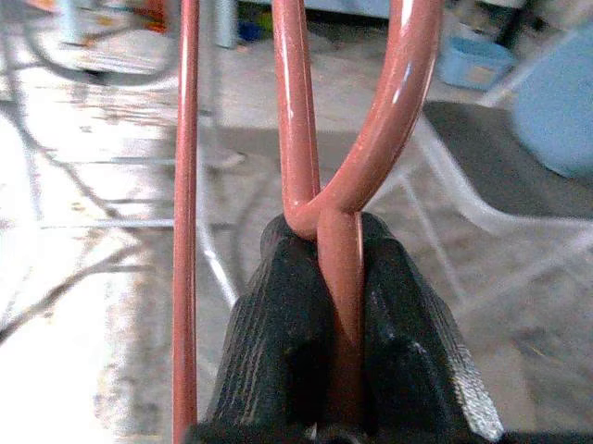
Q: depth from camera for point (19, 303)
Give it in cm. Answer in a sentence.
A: The range from the camera to point (19, 303) is 78.9 cm.
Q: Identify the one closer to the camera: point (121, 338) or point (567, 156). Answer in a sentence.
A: Looking at point (121, 338) and point (567, 156), the camera sits closer to point (567, 156).
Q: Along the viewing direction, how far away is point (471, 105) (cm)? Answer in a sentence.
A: The range from the camera to point (471, 105) is 81.1 cm.
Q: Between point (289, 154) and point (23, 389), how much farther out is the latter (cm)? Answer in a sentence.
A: In this image, point (23, 389) is behind point (289, 154) by roughly 60.3 cm.
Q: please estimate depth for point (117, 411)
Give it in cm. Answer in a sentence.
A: Point (117, 411) lies at roughly 68.3 cm from the camera.
